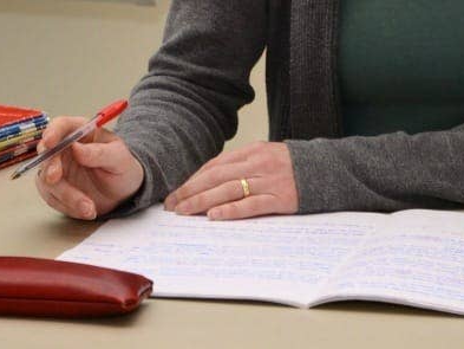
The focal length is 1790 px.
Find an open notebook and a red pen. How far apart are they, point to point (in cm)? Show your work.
Open notebook: at (385, 263), depth ≈ 130.8 cm
Red pen: at (74, 136), depth ≈ 142.0 cm
Offset across the image ≈ 25.7 cm
Depth offset = 142.0 − 130.8 = 11.2 cm
Distance = √(offset across the image² + depth offset²) = √(25.7² + 11.2²) = 28.0 cm
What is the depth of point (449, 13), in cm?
164.1
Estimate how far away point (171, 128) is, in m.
1.604
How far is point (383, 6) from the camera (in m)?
1.664
